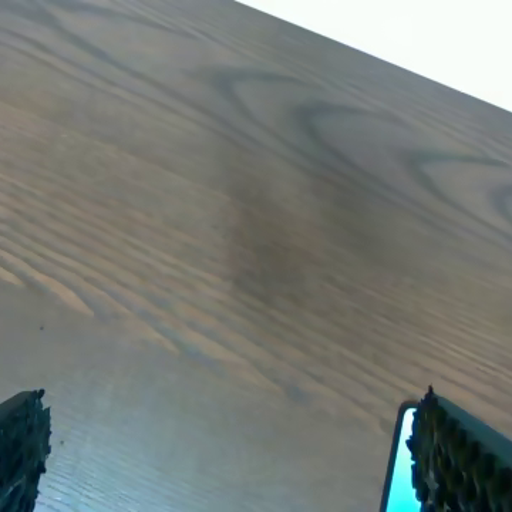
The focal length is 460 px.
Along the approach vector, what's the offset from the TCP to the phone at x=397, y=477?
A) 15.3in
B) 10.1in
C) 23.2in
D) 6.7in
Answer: D
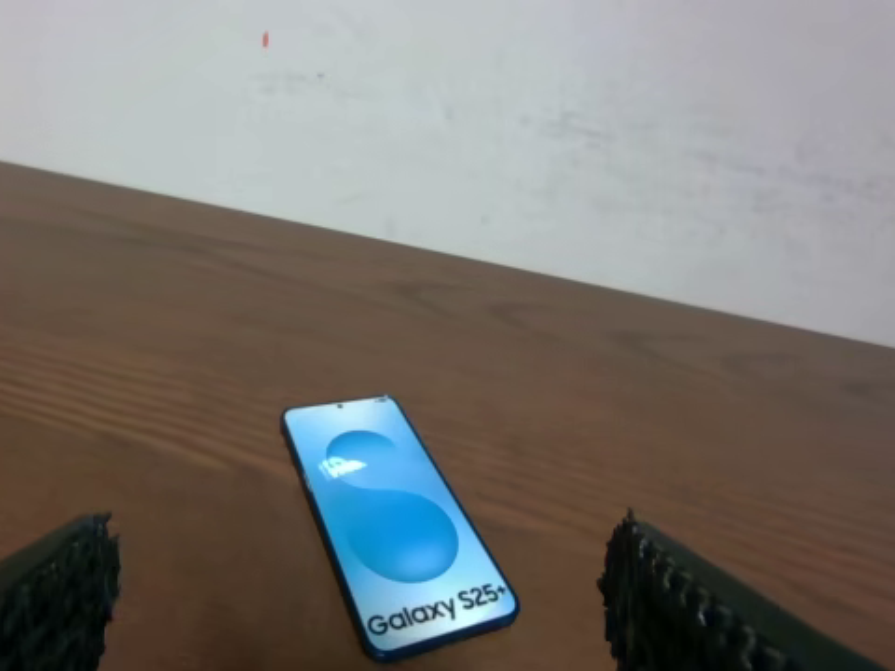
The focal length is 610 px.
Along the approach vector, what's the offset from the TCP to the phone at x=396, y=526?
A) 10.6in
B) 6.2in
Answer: B
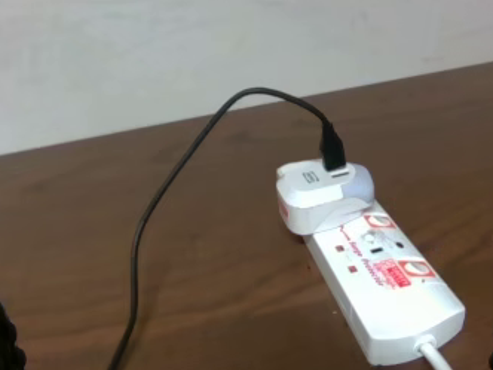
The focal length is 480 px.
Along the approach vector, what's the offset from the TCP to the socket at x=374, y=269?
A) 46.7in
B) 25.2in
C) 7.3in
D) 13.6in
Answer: C
